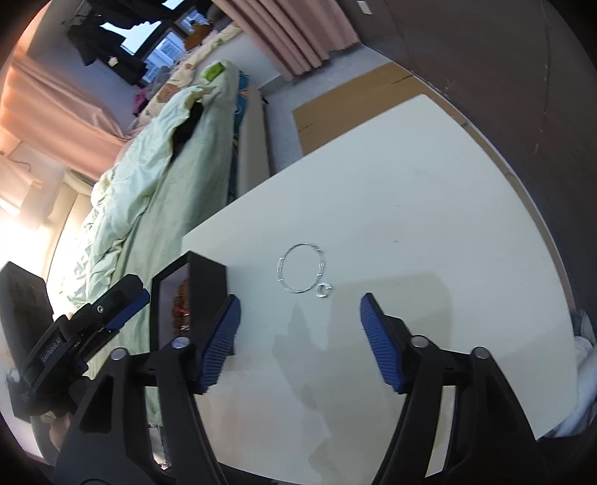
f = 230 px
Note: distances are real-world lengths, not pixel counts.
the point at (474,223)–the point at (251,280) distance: 236mm
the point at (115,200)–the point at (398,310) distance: 947mm
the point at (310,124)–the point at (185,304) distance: 1087mm
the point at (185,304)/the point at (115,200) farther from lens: The point at (115,200)
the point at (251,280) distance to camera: 260mm
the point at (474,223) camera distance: 147mm
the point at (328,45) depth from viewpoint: 1142mm
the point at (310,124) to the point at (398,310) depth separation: 922mm
